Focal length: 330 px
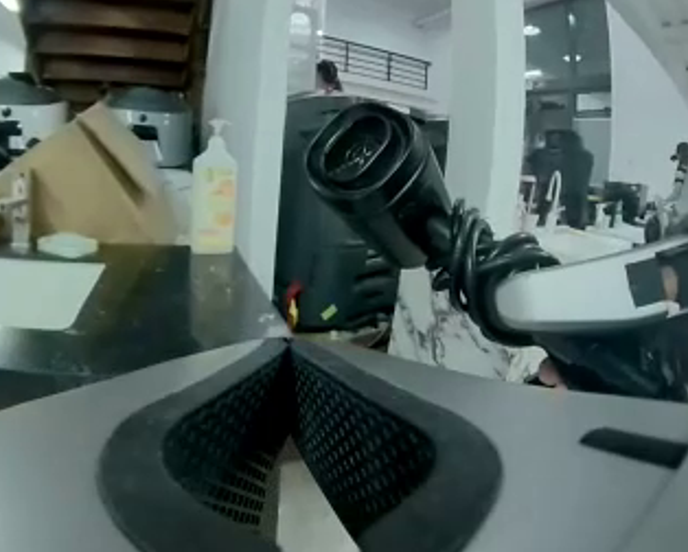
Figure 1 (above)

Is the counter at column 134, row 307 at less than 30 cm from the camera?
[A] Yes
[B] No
[B] No
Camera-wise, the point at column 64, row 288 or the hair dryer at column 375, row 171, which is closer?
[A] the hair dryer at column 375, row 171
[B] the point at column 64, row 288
[A] the hair dryer at column 375, row 171
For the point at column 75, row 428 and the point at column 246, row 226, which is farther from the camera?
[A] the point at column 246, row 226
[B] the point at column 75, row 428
[A] the point at column 246, row 226
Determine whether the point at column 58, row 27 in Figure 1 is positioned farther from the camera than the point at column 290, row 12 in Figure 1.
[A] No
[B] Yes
[B] Yes
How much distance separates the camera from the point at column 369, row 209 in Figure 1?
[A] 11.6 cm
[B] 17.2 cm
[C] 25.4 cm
[B] 17.2 cm
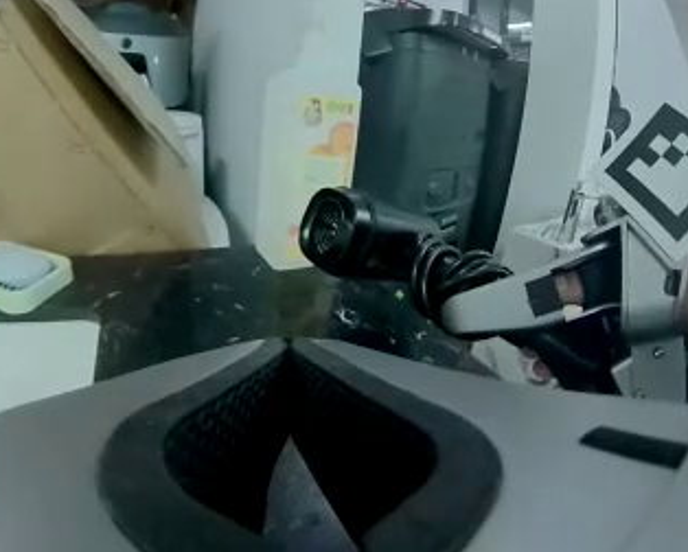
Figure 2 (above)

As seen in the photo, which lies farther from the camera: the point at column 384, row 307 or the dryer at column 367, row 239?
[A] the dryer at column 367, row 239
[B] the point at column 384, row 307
[B] the point at column 384, row 307
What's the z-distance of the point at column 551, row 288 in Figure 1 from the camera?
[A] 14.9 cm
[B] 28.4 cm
[A] 14.9 cm
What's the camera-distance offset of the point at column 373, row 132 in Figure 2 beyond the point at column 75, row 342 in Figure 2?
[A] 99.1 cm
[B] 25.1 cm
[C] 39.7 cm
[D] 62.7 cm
[D] 62.7 cm
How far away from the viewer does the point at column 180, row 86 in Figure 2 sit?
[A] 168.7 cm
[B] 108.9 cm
[B] 108.9 cm
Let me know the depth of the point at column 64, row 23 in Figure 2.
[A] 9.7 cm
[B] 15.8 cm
[B] 15.8 cm
